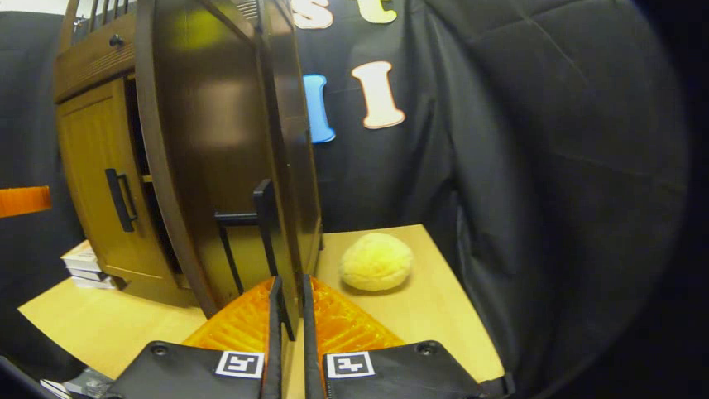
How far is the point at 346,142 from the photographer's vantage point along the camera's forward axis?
1049 mm

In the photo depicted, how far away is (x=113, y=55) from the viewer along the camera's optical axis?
0.875ft

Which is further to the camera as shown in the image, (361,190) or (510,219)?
(361,190)

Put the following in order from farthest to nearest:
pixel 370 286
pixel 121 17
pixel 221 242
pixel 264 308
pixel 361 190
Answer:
1. pixel 361 190
2. pixel 370 286
3. pixel 121 17
4. pixel 221 242
5. pixel 264 308

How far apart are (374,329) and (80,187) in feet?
2.23

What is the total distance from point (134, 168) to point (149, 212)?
10.2 cm

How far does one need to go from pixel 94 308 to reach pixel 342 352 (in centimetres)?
79.9

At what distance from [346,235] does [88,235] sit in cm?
80.6

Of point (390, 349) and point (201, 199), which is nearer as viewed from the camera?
point (390, 349)

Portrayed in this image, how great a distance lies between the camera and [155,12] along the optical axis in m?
0.07

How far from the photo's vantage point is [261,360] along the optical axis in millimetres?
67

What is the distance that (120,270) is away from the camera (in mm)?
455

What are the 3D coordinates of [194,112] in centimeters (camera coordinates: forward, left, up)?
(12.6, 9.1, 5.6)

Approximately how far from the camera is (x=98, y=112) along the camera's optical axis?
1.001 ft

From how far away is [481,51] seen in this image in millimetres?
643

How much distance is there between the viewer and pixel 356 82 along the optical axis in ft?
3.23

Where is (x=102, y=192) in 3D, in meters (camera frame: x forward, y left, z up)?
(0.371, 0.517, -0.004)

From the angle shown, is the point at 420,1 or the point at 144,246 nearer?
the point at 144,246

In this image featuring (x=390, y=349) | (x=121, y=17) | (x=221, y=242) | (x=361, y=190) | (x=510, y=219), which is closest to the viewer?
(x=390, y=349)

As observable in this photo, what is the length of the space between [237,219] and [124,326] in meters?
0.61

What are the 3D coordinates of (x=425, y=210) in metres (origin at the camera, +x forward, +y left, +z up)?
(1.158, -0.318, -0.061)

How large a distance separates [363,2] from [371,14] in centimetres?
9.0

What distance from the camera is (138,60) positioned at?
0.07 m
